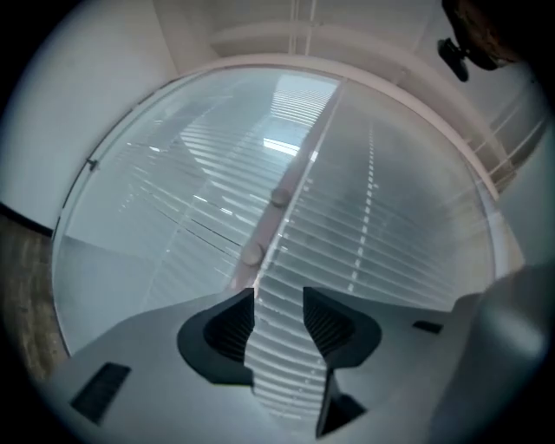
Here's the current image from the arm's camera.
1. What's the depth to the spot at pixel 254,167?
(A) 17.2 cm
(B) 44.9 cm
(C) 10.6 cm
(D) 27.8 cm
(D)
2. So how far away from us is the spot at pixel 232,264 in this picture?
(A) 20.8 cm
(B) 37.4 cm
(A)
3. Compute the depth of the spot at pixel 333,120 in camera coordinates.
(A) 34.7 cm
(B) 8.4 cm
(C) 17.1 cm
(A)
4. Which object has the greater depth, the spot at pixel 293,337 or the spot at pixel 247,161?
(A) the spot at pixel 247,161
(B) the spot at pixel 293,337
(A)
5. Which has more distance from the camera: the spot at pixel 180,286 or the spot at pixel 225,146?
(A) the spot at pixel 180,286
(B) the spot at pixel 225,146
(B)
